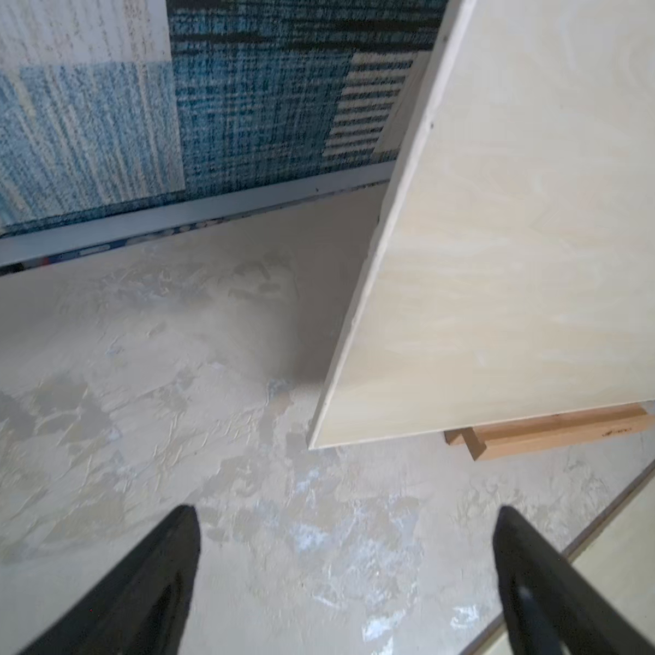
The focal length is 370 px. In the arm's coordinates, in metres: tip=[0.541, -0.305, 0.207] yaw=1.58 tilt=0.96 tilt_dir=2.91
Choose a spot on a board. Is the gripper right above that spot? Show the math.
Board: at (638, 198)
Spot straight below the gripper: (265, 515)
Offset right in the image: about 0.111 m
Offset up in the image: about 0.107 m
Image right, in the arm's axes = (cos(yaw), sin(yaw)) = (cos(1.58), sin(1.58)) = (-0.009, 1.000)
Image up, in the arm's axes = (-sin(yaw), cos(yaw)) = (-1.000, -0.009)
Move = offset right * image right + offset up * image up = 0.111 * (-0.009, 1.000) + 0.107 * (-1.000, -0.009) = (-0.108, 0.110) m
Target = tip + move = (0.541, -0.305) + (-0.108, 0.110) = (0.433, -0.195) m
Distance to move = sqrt((-0.108)^2 + 0.110^2) = 0.154 m
Lined up (within 0.02 m)? 0.154 >= 0.02, so no
